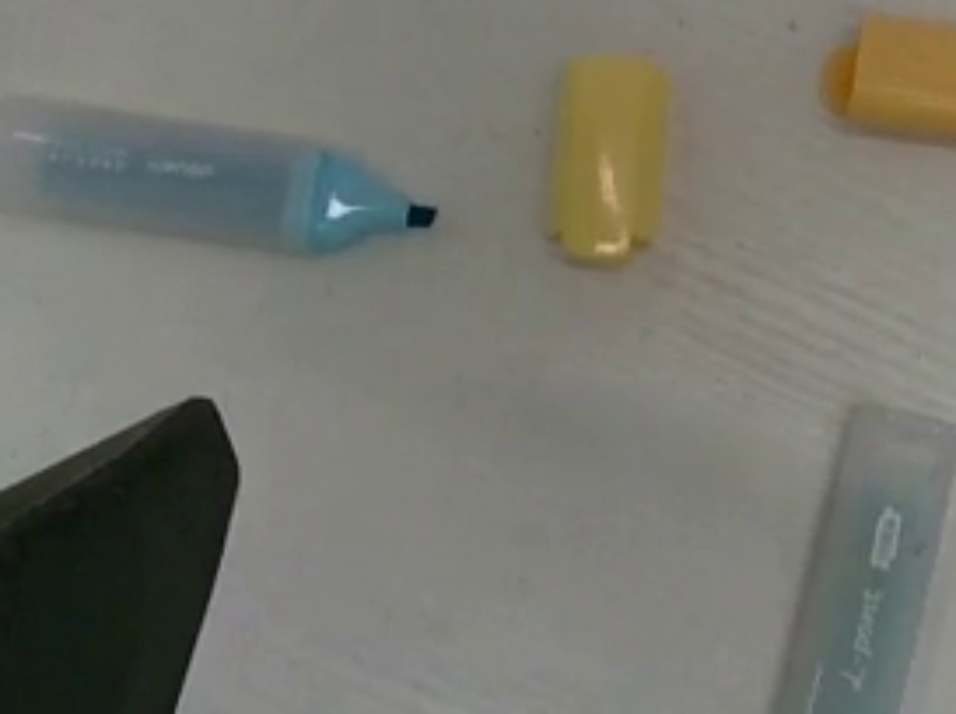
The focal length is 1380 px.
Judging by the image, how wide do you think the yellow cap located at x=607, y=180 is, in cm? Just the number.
2.4
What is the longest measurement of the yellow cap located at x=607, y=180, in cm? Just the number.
4.4
